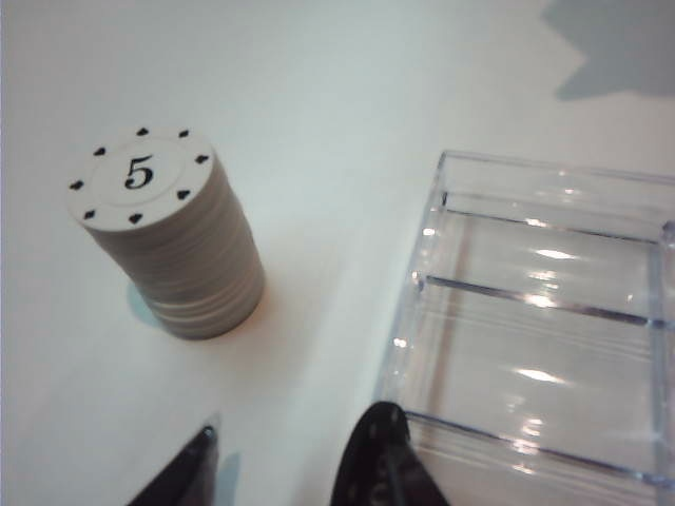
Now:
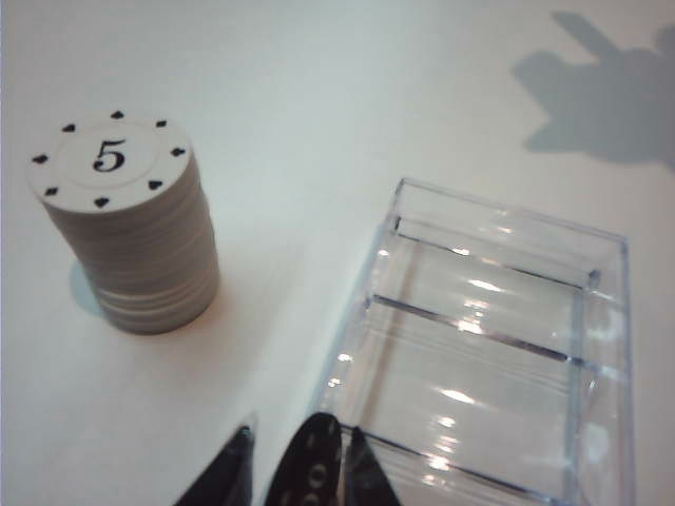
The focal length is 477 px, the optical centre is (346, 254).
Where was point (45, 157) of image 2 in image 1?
[81, 183]
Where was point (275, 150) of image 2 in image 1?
[308, 140]
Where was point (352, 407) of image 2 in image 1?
[416, 393]
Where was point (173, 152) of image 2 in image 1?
[197, 159]
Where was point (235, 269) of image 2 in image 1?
[282, 266]
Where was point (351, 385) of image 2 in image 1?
[413, 371]
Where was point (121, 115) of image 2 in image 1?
[146, 131]
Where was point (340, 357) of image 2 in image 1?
[395, 343]
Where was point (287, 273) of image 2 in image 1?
[333, 264]
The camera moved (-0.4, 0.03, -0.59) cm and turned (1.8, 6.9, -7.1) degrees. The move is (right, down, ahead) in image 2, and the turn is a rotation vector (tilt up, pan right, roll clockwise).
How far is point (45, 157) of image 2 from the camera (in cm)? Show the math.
Same point in image 1: (81, 183)
Lens distortion: small
With the camera's turn undone = (81, 183) rotated by (-1.8, -6.9, 7.1) degrees = (13, 155)
Disparity in x = 13 − 45 = -32 px
Pixels from centre = 13 − 346 = -333 px
Depth = (focal length × move right − pixels from centre × move ahead) ÷ disparity = (477 × (-0.4) − (-333) × (-0.59)) ÷ (-32) = (-190.8 − 196.47) ÷ (-32) = -387.27 ÷ (-32) = 12.1 cm
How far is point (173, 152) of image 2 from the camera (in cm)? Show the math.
Same point in image 1: (197, 159)
Lens distortion: small
With the camera's turn undone = (197, 159) rotated by (-1.8, -6.9, 7.1) degrees = (145, 149)
Disparity in x = 145 − 173 = -28 px
Pixels from centre = 145 − 346 = -201 px
Depth = (focal length × move right − pixels from centre × move ahead) ÷ disparity = (477 × (-0.4) − (-201) × (-0.59)) ÷ (-28) = (-190.8 − 118.59) ÷ (-28) = -309.39 ÷ (-28) = 11.0 cm
